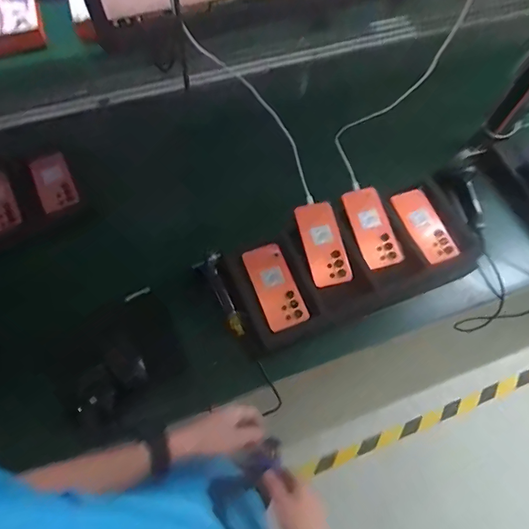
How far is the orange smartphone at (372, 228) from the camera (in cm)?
77.4
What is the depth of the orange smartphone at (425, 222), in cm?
79.4
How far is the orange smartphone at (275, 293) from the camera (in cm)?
72.5
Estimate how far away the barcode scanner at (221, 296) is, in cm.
71.2
